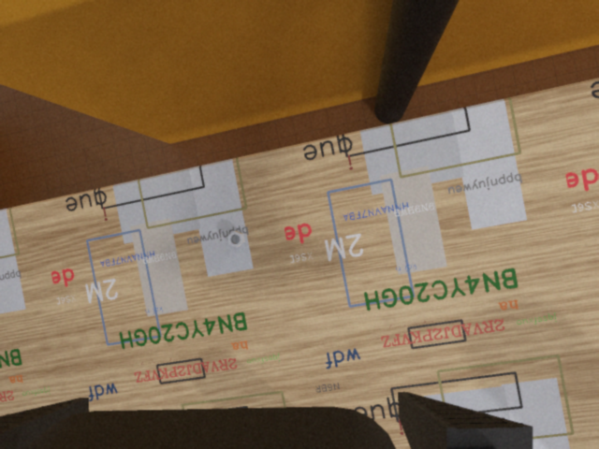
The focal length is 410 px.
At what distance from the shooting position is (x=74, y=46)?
24.52 inches

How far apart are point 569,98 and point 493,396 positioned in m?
0.251

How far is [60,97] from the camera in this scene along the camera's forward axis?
802 mm

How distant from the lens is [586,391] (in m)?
0.332

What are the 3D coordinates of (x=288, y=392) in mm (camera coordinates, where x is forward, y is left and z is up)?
(367, 10, -151)

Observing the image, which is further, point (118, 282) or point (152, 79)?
point (152, 79)

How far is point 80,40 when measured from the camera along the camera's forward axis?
0.611 metres

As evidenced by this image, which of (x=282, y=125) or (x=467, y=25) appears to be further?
(x=282, y=125)

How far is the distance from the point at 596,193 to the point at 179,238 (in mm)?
354

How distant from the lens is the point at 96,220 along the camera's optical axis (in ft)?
1.270

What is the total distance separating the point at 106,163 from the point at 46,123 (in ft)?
0.846

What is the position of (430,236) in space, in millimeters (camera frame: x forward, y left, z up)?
(345, -111, -10)

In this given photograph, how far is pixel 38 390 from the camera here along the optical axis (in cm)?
40.2

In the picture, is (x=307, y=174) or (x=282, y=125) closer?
(x=307, y=174)

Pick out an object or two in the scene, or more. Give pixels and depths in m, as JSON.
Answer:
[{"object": "nut", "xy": [231, 238], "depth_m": 0.366}]

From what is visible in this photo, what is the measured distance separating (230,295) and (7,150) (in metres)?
1.450

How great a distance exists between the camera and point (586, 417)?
333mm

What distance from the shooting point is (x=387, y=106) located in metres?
1.036
